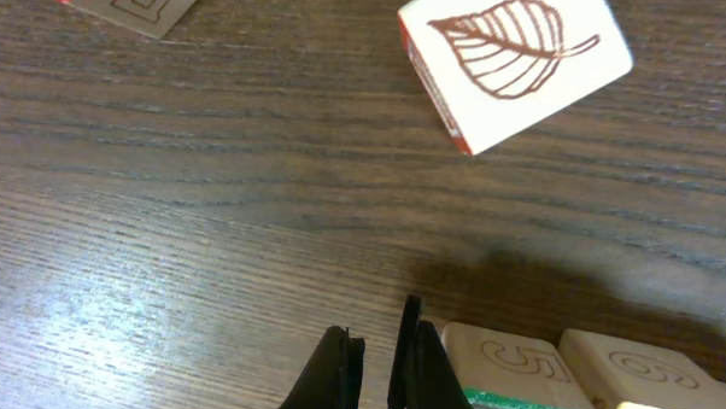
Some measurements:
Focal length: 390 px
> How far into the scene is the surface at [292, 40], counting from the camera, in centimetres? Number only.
10.4
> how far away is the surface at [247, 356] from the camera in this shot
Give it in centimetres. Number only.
12.1
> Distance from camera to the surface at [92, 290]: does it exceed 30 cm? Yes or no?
no
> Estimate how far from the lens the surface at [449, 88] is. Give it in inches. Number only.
2.8
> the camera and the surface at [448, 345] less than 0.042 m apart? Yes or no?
no
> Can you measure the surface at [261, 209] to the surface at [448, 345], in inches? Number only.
2.5
